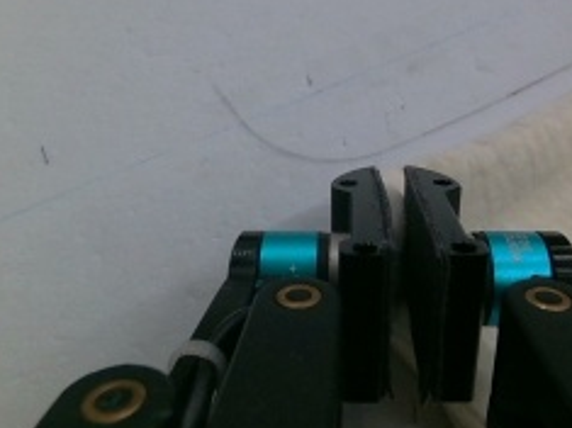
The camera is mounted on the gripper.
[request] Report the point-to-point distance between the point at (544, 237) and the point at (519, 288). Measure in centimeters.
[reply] 1.5
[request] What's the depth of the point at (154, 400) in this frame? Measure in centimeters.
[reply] 5.8
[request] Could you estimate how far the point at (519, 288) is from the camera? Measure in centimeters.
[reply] 7.0
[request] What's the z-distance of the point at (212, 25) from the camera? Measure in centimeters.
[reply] 14.9
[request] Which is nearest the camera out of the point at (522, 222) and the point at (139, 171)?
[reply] point at (522, 222)
